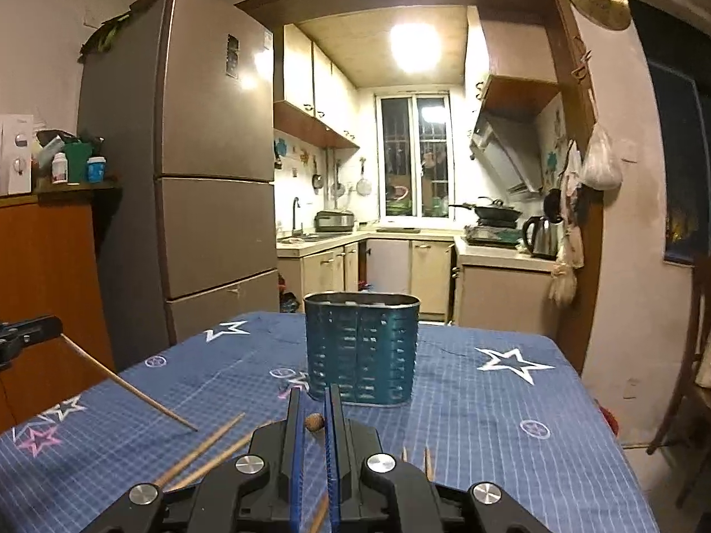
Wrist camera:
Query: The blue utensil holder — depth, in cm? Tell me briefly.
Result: 42.9 cm or so.
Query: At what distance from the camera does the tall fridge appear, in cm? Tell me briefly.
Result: 81.0 cm.
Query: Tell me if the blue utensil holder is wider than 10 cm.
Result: yes
